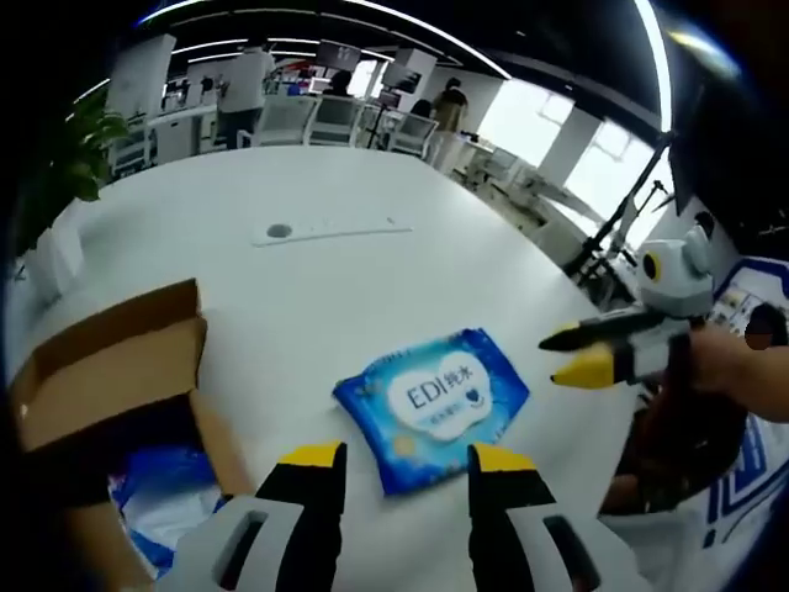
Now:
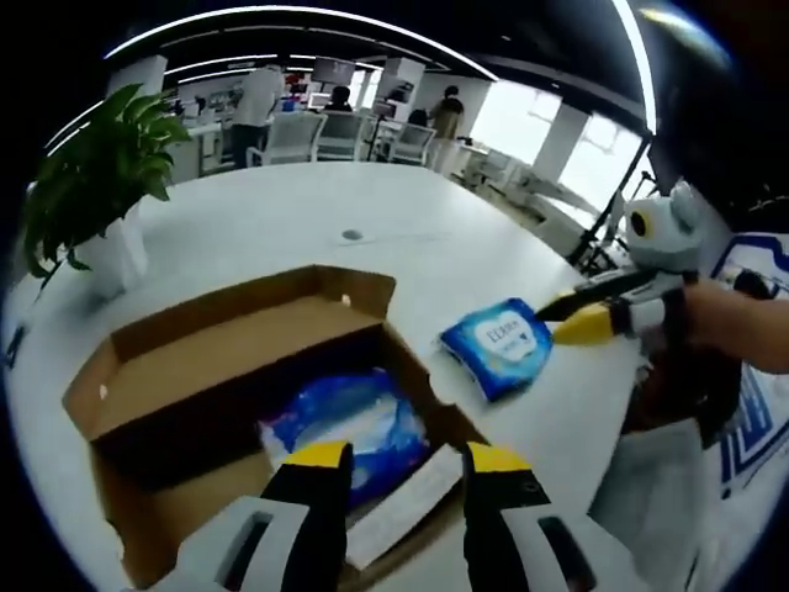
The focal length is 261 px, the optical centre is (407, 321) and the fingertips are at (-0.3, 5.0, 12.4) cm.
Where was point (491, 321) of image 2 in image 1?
[422, 369]
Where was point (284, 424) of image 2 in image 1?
[121, 486]
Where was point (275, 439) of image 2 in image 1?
[113, 498]
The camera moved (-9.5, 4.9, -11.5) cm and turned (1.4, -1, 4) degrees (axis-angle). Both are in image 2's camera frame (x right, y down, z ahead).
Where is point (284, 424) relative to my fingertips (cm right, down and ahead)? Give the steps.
Same point in image 1: (121, 486)
Lens distortion: too large to triangulate
Depth ≈ 17.5 cm
Right of the camera ≈ -9.6 cm
Down from the camera ≈ 8.0 cm
From the fingertips = (right, down, depth) − fingertips = (-9.6, 8.0, 17.5) − (-0.3, 5.0, 12.4) = (-9.3, 3.0, 5.1) cm
If I closed now, would that point be between the fingertips? no
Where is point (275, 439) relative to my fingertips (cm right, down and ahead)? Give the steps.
Same point in image 1: (113, 498)
Lens distortion: too large to triangulate
Depth ≈ 16.8 cm
Right of the camera ≈ -10.2 cm
Down from the camera ≈ 9.1 cm
From the fingertips = (right, down, depth) − fingertips = (-10.2, 9.1, 16.8) − (-0.3, 5.0, 12.4) = (-9.9, 4.1, 4.4) cm
If I closed now, would that point be between the fingertips? no
